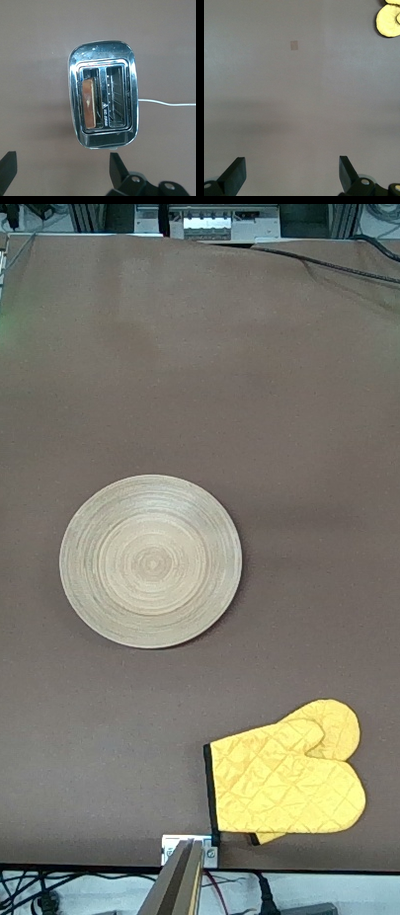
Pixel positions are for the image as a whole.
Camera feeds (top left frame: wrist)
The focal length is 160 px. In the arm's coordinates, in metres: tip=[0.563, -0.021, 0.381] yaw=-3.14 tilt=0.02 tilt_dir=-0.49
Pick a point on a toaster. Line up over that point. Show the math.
Toaster: at (103, 141)
Spot straight below the gripper: (71, 114)
Error right in the picture ≈ 0.076 m
Error up in the picture ≈ -0.064 m
Picture right, in the arm's axes = (cos(yaw), sin(yaw)) = (cos(-3.14), sin(-3.14)) = (-1.000, -0.002)
Picture up, in the arm's axes = (-sin(yaw), cos(yaw)) = (0.002, -1.000)
Move = error right · picture right + error up · picture up = 0.076 · (-1.000, -0.002) + (-0.064) · (0.002, -1.000) = (-0.076, 0.064) m
Goal = tip + move = (0.563, -0.021) + (-0.076, 0.064) = (0.487, 0.043) m
Distance to move = √((-0.076)² + 0.064²) = 0.099 m
Lined up to begin with (within 0.02 m)? 0.099 ≥ 0.02, so no
